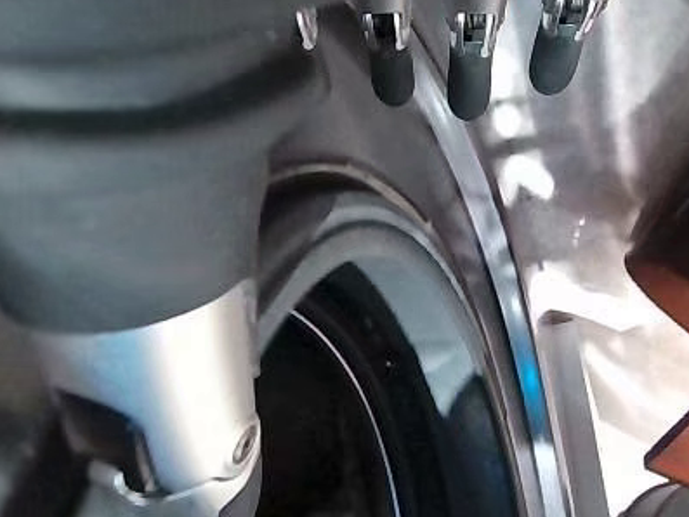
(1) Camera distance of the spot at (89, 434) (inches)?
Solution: 3.1 in
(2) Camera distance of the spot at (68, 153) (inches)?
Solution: 2.1 in
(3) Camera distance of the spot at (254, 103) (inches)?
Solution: 2.3 in
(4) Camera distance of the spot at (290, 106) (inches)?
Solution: 2.4 in
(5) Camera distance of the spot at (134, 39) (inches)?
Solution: 1.9 in
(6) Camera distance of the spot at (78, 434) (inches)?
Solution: 3.2 in
